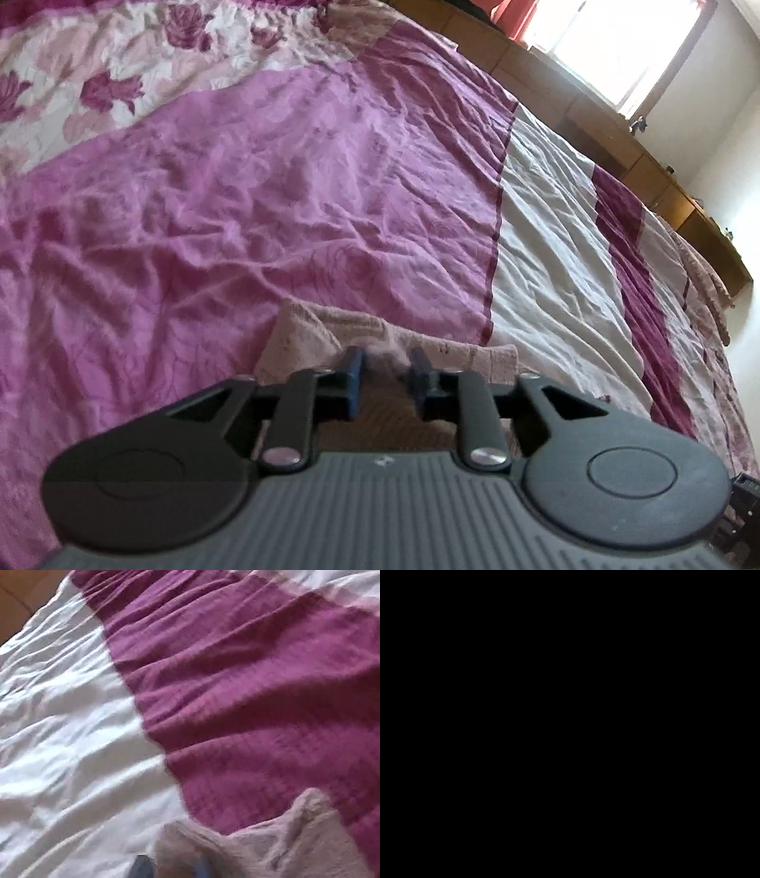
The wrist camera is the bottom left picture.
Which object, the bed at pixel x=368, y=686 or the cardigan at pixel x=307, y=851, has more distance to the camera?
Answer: bed
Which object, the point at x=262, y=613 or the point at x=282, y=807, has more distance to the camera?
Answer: point at x=262, y=613
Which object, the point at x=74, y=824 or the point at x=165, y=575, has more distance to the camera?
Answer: point at x=165, y=575
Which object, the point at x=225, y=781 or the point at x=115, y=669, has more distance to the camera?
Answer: point at x=115, y=669
